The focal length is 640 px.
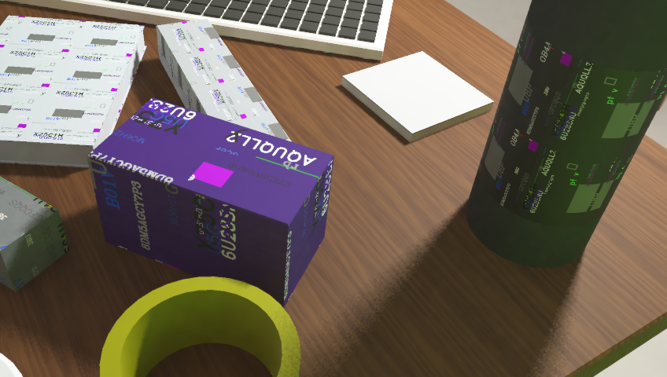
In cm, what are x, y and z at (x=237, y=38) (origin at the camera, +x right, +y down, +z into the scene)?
(-9.3, -14.7, 62.2)

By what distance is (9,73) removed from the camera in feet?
1.666

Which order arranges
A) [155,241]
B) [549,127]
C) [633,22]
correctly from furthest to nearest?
[155,241]
[549,127]
[633,22]

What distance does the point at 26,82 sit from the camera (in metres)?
0.501

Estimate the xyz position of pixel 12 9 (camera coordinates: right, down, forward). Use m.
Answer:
(-0.314, -0.176, 0.626)

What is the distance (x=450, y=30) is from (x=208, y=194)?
41.4 cm

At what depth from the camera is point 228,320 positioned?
35.1 centimetres

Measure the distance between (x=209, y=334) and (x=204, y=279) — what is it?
0.040 meters

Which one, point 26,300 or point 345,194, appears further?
point 345,194

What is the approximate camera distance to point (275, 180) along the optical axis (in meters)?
0.364

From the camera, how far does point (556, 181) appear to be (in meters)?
0.383

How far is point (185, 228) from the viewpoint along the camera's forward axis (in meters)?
0.374

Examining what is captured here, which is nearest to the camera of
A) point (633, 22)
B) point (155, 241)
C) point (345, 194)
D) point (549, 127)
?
point (633, 22)

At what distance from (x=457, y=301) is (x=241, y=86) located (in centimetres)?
23.4

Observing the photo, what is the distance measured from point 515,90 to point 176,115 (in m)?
0.208

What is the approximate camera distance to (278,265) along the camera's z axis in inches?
14.29

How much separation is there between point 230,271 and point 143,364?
7.3 centimetres

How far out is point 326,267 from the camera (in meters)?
0.416

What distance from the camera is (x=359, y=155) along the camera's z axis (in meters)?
0.506

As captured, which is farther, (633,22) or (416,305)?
(416,305)

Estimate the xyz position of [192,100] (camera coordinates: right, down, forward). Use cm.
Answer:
(-11.0, -6.9, 49.9)

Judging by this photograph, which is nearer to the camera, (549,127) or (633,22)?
(633,22)

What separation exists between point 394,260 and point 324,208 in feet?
0.201
